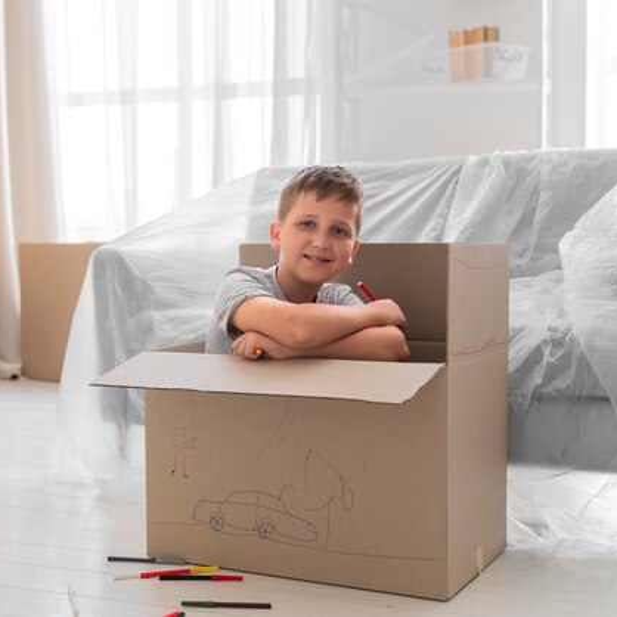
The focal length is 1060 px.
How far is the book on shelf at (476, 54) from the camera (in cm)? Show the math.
Edge pixels: (473, 26), (473, 80)
Physical span ≈ 15.2 cm
Apparent span = 80 - 26 = 54 px
Distance from the camera = focal length * physical span / apparent span = 1060 * 15.2 / 54 = 298.4 cm
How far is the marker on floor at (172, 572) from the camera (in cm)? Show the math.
Edge pixels: (114, 576), (219, 568)
Physical span ≈ 14.9 cm
Apparent span = sqrt((219 - 114)^2 + (576 - 568)^2) = 105 px
Distance from the camera = focal length * physical span / apparent span = 1060 * 14.9 / 105 = 150.4 cm
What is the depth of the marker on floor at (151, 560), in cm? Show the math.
Edge pixels: (106, 558), (186, 562)
Physical span ≈ 11.8 cm
Apparent span = sqrt((186 - 106)^2 + (562 - 558)^2) = 80 px
Distance from the camera = focal length * physical span / apparent span = 1060 * 11.8 / 80 = 156.3 cm
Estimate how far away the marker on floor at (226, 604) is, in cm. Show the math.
Edge pixels: (180, 604), (272, 605)
Physical span ≈ 12.1 cm
Apparent span = sqrt((272 - 180)^2 + (605 - 604)^2) = 92 px
Distance from the camera = focal length * physical span / apparent span = 1060 * 12.1 / 92 = 139.4 cm
